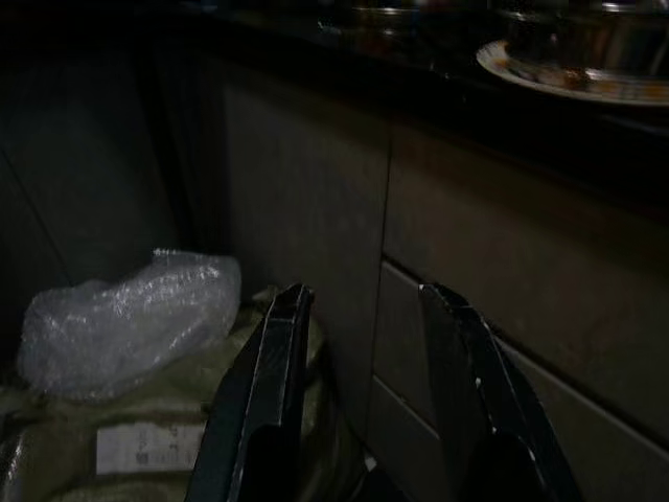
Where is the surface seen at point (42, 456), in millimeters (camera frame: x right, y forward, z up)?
(-371, 532, -259)

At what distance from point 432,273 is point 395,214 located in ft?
0.251

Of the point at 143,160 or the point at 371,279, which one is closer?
the point at 371,279

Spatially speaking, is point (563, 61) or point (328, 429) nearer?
point (563, 61)

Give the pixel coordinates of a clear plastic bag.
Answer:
[125,319]

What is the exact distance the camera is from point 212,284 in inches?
27.74

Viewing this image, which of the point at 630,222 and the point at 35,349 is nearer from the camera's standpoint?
the point at 630,222

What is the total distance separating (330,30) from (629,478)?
21.61 inches

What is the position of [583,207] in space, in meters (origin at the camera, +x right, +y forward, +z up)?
(0.179, 0.310, 0.031)

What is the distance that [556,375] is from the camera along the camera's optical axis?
390mm

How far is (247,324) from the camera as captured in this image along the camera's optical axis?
2.380 ft

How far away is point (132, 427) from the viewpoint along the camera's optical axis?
532mm

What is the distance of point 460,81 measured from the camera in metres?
0.331

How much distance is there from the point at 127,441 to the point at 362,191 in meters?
0.427

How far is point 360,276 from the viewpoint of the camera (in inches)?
23.13

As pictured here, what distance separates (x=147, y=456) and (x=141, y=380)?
0.128m

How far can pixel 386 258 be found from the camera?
0.525m

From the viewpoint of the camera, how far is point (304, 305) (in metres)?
0.096
